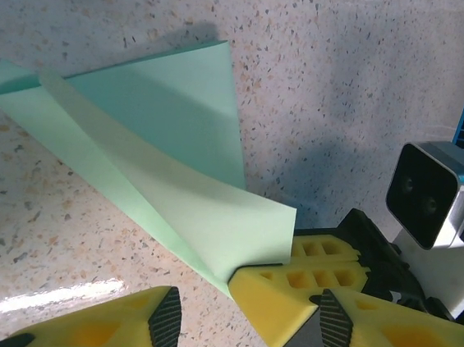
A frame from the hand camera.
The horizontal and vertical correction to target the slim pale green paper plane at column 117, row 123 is 4 centimetres to the left and 4 centimetres up.
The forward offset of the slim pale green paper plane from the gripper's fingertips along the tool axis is 3 centimetres.
